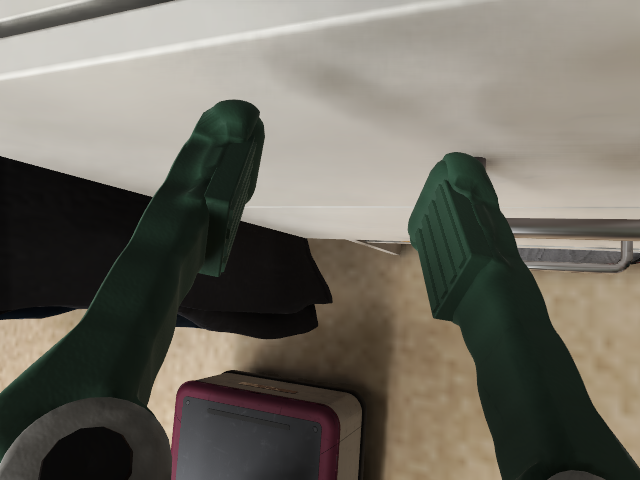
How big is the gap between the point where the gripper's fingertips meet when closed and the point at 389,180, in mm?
153

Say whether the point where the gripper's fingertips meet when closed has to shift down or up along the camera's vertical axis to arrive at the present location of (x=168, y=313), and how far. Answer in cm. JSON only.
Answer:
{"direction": "down", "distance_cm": 3.0}

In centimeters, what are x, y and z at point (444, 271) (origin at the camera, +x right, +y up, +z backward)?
(3.0, -0.7, -11.4)

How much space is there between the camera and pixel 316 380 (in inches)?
46.31

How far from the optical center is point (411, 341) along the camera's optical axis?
3.591 ft

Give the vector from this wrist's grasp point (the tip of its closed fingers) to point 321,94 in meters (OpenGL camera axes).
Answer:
(-0.005, 0.031, -0.027)

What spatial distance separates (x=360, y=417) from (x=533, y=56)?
3.260 feet

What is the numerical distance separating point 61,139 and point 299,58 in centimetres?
16.4

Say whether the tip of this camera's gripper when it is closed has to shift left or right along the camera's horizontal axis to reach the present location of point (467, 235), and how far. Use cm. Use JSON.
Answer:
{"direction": "right", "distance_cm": 2.7}

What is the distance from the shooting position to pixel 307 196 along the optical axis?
0.354 metres

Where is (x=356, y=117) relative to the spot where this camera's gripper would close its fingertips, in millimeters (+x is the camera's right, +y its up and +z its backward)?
(8, 28, -46)

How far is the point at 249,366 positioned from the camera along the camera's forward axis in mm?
1255

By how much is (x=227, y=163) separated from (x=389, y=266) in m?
1.047

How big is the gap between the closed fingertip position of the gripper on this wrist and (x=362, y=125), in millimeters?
62

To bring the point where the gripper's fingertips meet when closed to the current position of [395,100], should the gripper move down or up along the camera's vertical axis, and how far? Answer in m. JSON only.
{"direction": "up", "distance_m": 0.029}

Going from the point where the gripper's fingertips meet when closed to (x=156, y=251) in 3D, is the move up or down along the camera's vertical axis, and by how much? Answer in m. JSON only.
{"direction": "down", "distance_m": 0.020}

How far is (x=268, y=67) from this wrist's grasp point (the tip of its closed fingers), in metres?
0.041

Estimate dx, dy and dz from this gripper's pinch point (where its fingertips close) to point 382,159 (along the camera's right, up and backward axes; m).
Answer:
(0.025, 0.022, -0.103)

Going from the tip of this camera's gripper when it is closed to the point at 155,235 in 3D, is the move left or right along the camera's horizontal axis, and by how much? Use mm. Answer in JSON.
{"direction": "left", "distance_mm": 36}

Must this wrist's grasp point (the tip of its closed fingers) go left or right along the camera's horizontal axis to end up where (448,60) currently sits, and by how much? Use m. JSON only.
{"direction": "right", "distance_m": 0.029}
